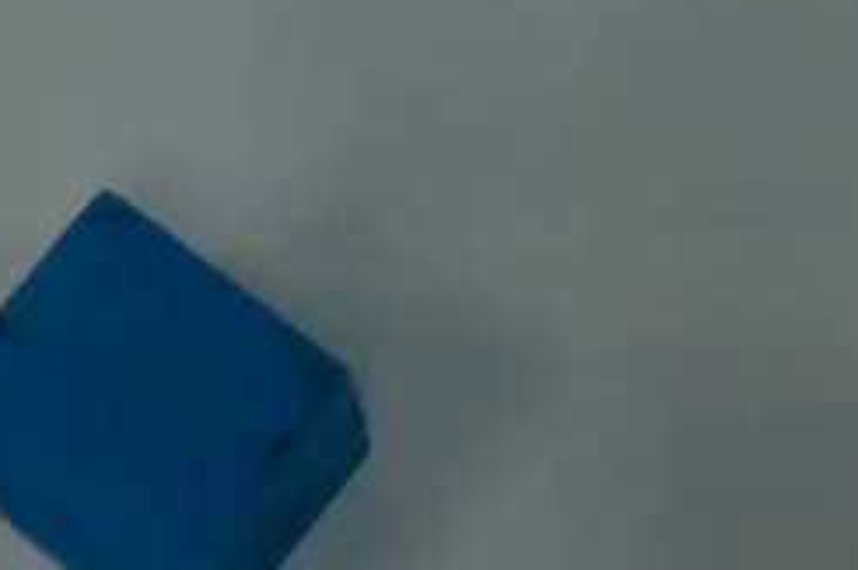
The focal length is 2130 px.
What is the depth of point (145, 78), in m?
0.401
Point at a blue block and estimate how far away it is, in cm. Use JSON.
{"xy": [134, 410], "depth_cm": 32.2}
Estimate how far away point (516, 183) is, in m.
0.389
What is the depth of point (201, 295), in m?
0.328
